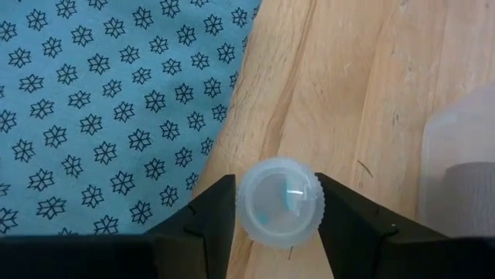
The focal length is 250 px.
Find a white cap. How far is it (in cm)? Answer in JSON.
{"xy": [281, 200], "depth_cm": 9.3}
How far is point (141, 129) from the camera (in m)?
0.119
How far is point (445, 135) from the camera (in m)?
0.156
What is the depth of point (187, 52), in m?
0.135
